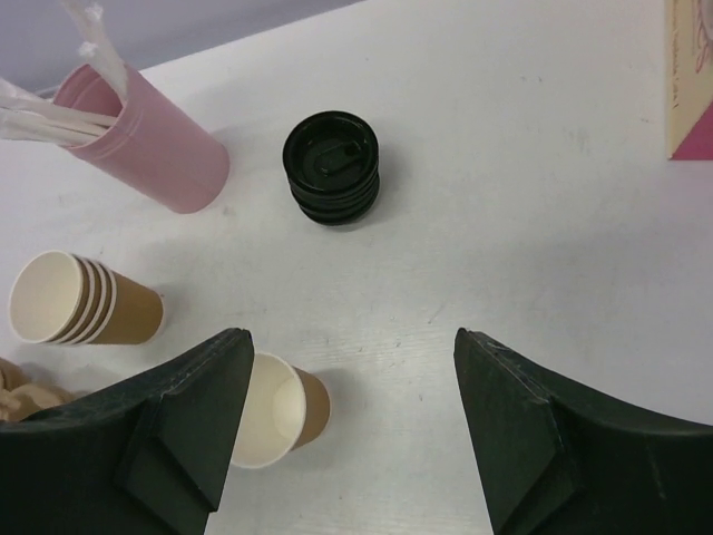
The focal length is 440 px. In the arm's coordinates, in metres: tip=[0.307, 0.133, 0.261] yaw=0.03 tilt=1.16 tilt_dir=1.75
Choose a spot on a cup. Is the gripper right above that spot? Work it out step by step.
Cup: at (280, 411)
Going straight down, the gripper lands at: (446, 361)
Gap right in the picture ≈ -0.154 m
Gap up in the picture ≈ -0.044 m
Picture right, in the arm's axes = (cos(yaw), sin(yaw)) = (cos(0.03), sin(0.03)) = (1.000, 0.030)
Picture up, in the arm's axes = (-sin(yaw), cos(yaw)) = (-0.030, 1.000)
Move = gap right × picture right + gap up × picture up = -0.154 × (1.000, 0.030) + (-0.044) × (-0.030, 1.000) = (-0.153, -0.049) m
Goal = tip + move = (0.307, 0.133) + (-0.153, -0.049) = (0.154, 0.084) m
Distance to move = √((-0.153)² + (-0.049)²) = 0.161 m
Lined up (within 0.02 m)? 0.161 ≥ 0.02, so no
